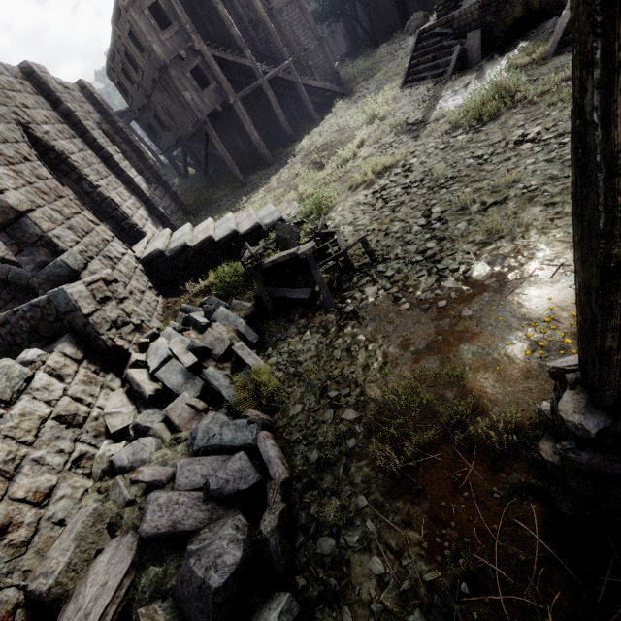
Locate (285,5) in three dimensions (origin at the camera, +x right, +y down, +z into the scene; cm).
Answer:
(-164, -2024, 2059)

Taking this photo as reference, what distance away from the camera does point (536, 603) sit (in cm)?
201

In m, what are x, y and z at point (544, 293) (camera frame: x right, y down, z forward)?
(2.76, -0.20, 3.65)

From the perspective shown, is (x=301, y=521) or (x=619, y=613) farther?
(x=301, y=521)

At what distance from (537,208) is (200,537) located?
20.0 ft

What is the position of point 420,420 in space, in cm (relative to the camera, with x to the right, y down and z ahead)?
(119, 119, 336)

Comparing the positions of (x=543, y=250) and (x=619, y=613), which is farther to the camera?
(x=543, y=250)

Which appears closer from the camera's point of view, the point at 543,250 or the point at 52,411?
the point at 543,250

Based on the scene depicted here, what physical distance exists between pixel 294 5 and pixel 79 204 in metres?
22.3

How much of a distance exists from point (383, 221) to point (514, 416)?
4971mm

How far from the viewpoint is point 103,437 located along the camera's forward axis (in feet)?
16.1

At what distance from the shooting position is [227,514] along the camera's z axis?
128 inches

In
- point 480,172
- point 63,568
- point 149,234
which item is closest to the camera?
point 63,568

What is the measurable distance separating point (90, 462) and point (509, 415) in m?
5.45

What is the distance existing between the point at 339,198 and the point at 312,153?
27.3 ft

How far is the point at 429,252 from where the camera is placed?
5188 mm

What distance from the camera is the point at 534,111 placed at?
269 inches

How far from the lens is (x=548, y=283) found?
12.2ft

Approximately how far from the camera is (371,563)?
2711 millimetres

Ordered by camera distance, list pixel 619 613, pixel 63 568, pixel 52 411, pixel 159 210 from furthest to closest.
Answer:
pixel 159 210, pixel 52 411, pixel 63 568, pixel 619 613

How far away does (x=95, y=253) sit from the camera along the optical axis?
768 centimetres

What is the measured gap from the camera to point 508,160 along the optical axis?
19.6 ft

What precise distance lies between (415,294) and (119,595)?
478 cm
